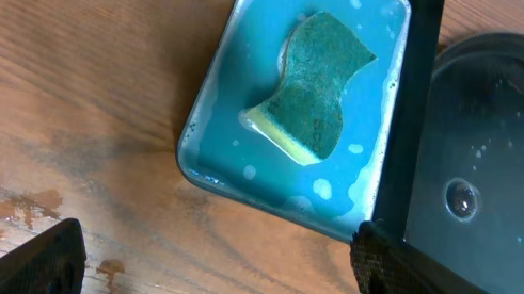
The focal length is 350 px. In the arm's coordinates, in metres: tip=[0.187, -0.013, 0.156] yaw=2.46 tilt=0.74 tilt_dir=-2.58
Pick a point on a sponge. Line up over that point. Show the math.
Sponge: at (318, 84)
Going straight down, the gripper lands at: (152, 215)
Error right in the picture ≈ 0.121 m
Error up in the picture ≈ 0.100 m
Picture right, in the arm's axes = (cos(yaw), sin(yaw)) = (cos(2.46), sin(2.46)) = (-0.777, 0.630)
Picture up, in the arm's axes = (-sin(yaw), cos(yaw)) = (-0.630, -0.777)
Move = error right × picture right + error up × picture up = 0.121 × (-0.777, 0.630) + 0.100 × (-0.630, -0.777) = (-0.157, -0.001) m
New position = tip + move = (0.187, -0.013) + (-0.157, -0.001) = (0.030, -0.014) m
Length of the move = √((-0.157)² + (-0.001)²) = 0.157 m
Lined up before moving (within 0.02 m)? 0.157 ≥ 0.02, so no
